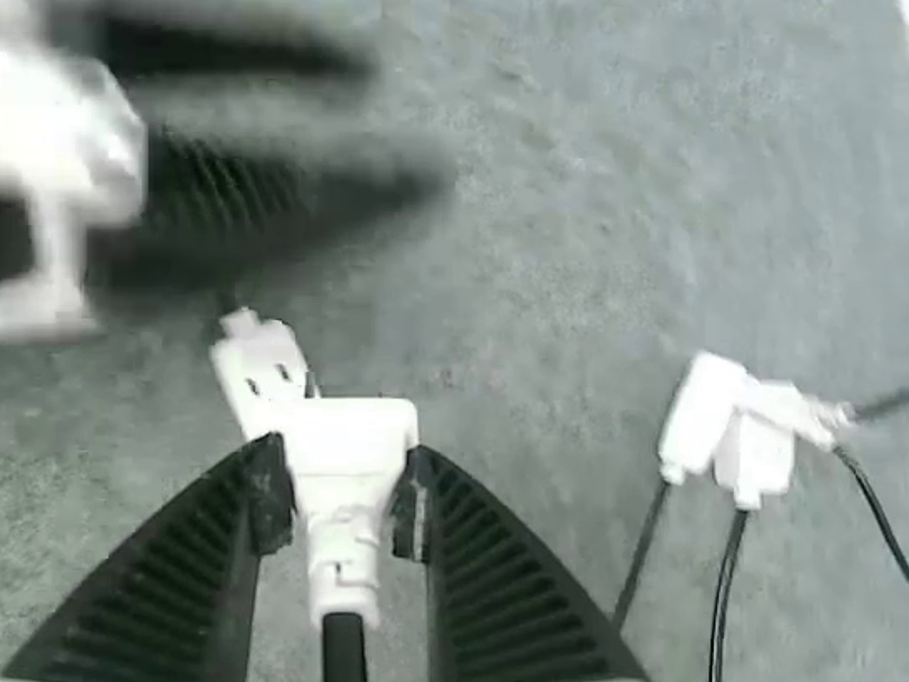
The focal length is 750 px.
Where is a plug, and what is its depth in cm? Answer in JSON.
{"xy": [706, 396], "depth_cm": 32.1}
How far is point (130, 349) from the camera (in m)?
0.270
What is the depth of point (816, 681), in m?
0.364
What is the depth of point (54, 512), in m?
0.266
